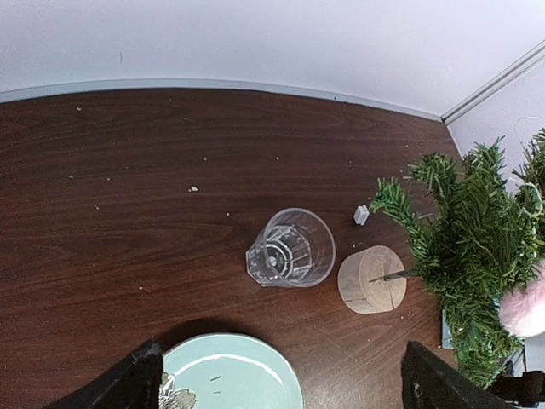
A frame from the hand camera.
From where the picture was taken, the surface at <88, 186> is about 30.1 centimetres away.
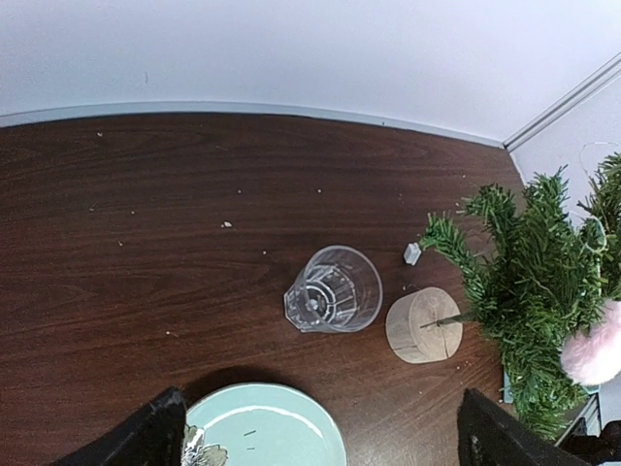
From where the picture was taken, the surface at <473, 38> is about 41.9 centimetres away.
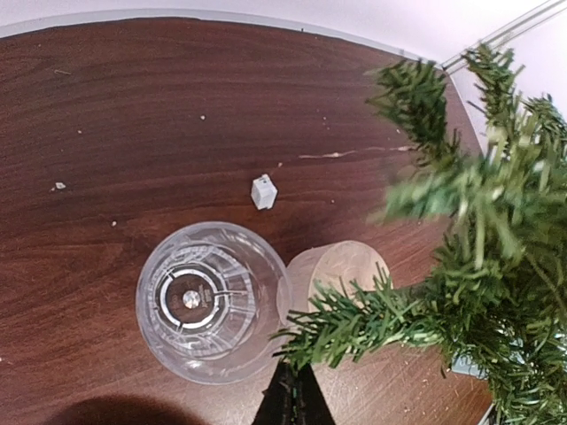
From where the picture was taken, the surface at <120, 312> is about 18.8 centimetres away.
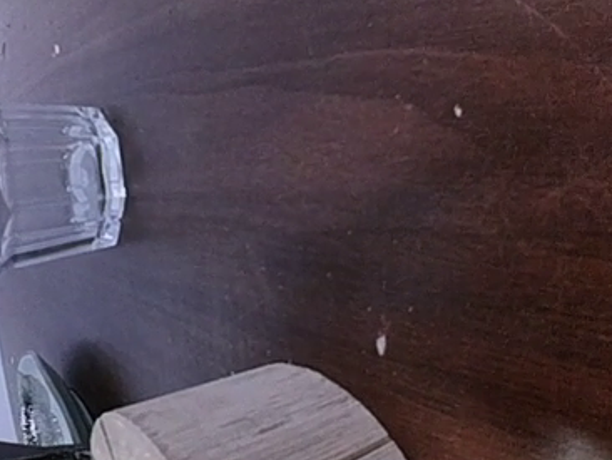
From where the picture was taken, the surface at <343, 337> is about 13.5 centimetres away.
